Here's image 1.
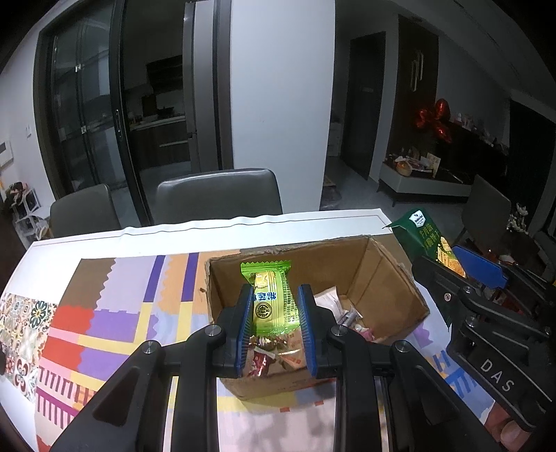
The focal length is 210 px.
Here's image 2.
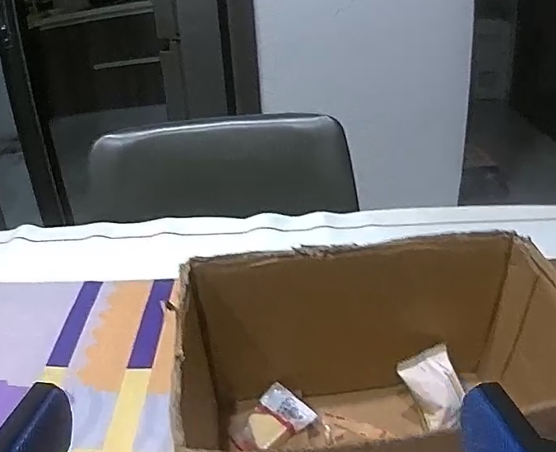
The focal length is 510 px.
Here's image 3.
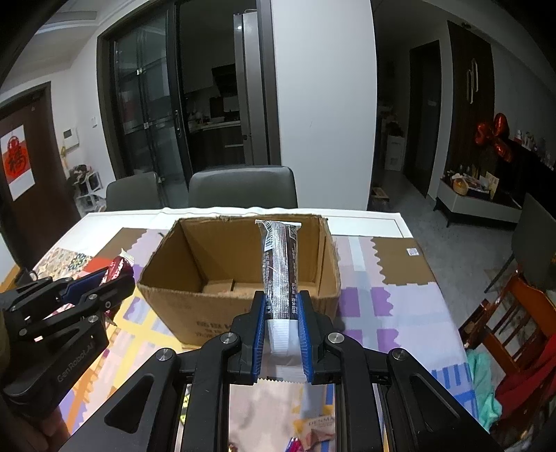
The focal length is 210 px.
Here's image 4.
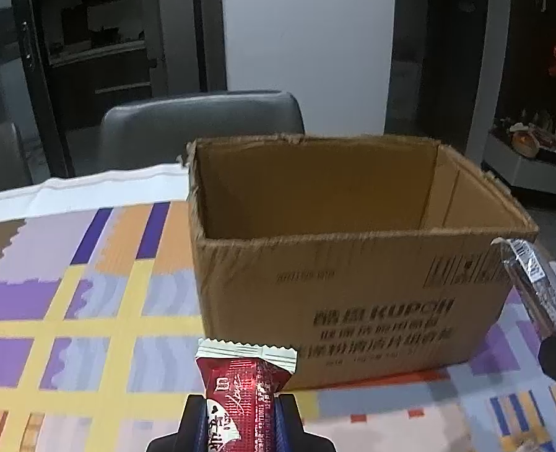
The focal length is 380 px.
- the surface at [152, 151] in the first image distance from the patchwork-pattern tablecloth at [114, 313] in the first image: 3.23 m
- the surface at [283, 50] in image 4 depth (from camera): 1.26 m
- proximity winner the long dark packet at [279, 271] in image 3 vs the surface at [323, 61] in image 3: the long dark packet at [279, 271] in image 3
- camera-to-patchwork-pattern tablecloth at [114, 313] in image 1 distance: 0.33 m
